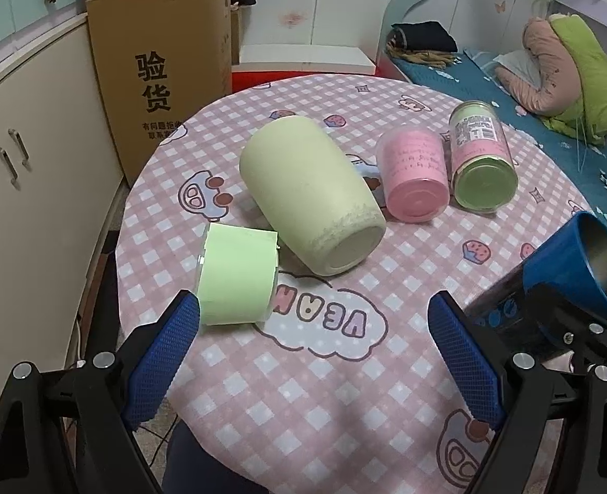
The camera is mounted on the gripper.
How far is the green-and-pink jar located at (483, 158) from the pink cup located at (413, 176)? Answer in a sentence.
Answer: The straight-line distance between the green-and-pink jar located at (483, 158) and the pink cup located at (413, 176) is 3.0 inches.
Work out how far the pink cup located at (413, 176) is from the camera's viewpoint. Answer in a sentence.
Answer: The pink cup located at (413, 176) sits 9.4 inches from the camera.
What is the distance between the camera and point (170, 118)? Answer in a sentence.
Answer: In this image, the depth of point (170, 118) is roughly 38.9 inches.
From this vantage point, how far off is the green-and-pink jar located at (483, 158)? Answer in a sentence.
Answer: As far as I can tell, the green-and-pink jar located at (483, 158) is 9.7 inches from the camera.
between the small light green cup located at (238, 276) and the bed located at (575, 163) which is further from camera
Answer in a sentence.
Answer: Comparing how far the small light green cup located at (238, 276) and the bed located at (575, 163) are from the camera, the farther is the bed.
